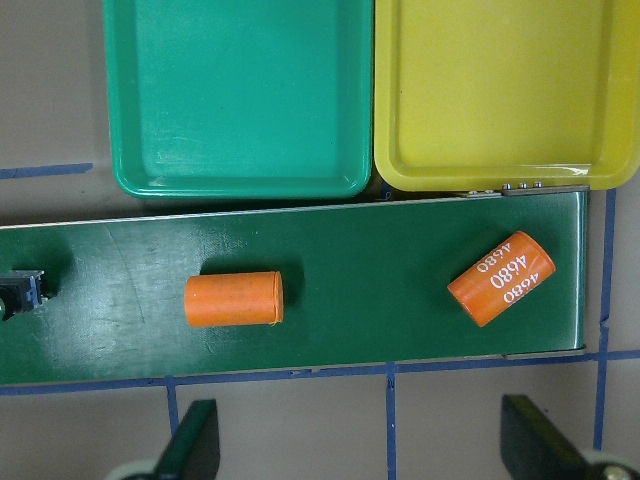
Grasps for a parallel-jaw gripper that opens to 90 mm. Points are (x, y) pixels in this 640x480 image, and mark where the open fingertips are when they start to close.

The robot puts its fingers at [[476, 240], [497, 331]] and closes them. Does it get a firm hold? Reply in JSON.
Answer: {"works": true}

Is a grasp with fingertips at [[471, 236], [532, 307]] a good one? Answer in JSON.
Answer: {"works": true}

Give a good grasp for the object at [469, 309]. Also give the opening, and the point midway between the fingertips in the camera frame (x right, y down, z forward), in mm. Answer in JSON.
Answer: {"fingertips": [[476, 247], [520, 304]], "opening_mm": 68, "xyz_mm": [160, 33, 421]}

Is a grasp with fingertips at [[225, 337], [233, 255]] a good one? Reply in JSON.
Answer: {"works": true}

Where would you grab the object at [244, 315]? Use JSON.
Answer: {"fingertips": [[233, 261], [239, 331]]}

